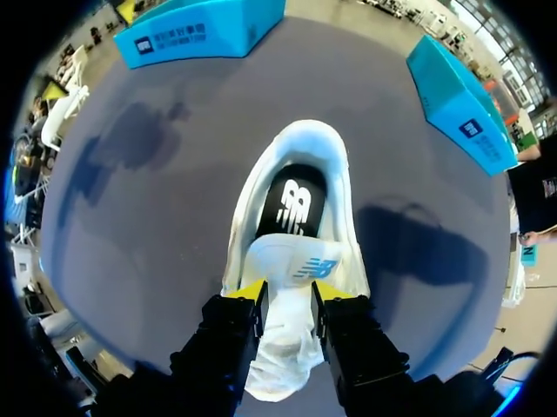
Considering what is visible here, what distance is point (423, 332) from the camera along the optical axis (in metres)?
0.21

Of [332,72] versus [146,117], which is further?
[332,72]

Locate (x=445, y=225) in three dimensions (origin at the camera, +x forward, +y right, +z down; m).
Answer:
(0.248, 0.284, 0.022)

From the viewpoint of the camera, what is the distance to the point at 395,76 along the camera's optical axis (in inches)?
11.87

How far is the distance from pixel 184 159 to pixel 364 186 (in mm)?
249

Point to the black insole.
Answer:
(293,204)

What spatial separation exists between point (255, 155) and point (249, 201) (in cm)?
11.5

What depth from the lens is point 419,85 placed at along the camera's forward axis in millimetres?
293

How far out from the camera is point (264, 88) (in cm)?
24.3

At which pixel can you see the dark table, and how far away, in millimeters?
(140, 218), 190 millimeters

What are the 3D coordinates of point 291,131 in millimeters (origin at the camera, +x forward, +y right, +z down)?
(110, 1, -53)

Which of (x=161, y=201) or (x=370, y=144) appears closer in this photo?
(x=161, y=201)

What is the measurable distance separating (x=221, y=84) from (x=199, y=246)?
0.853ft

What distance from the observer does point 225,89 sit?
23.6cm

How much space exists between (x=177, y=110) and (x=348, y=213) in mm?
294

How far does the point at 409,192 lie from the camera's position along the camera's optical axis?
245 millimetres

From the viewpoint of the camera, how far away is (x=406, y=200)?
24.2cm

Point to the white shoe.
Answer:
(245, 218)

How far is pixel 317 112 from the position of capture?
9.68 inches

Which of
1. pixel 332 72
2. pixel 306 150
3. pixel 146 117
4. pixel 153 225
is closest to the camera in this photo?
pixel 306 150
